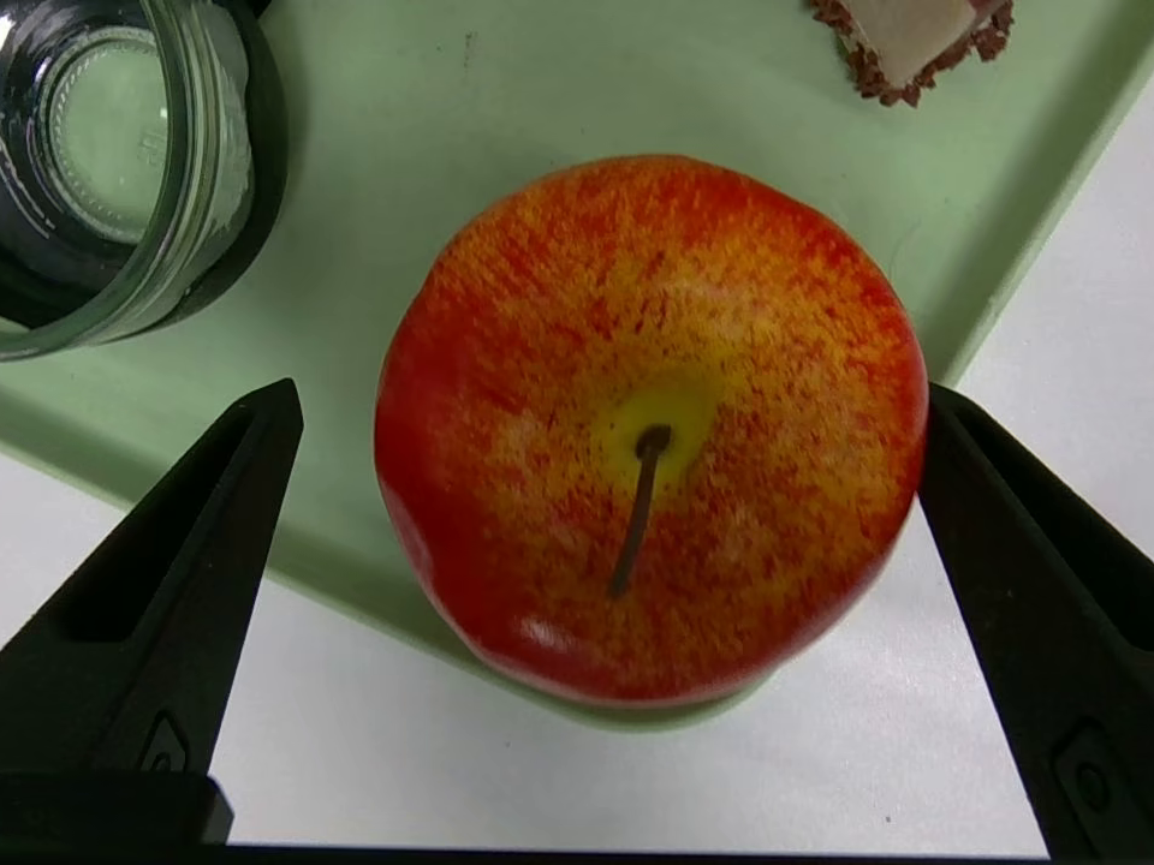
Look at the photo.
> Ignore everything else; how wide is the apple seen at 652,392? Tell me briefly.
In reality, the apple seen at 652,392 is 6.9 cm wide.
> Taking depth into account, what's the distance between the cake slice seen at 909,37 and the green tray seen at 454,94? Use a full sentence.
The actual distance between the cake slice seen at 909,37 and the green tray seen at 454,94 is close to 8.1 cm.
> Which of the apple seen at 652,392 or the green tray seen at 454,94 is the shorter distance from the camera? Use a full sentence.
Comparing how far the apple seen at 652,392 and the green tray seen at 454,94 are from the camera, the nearer is the apple.
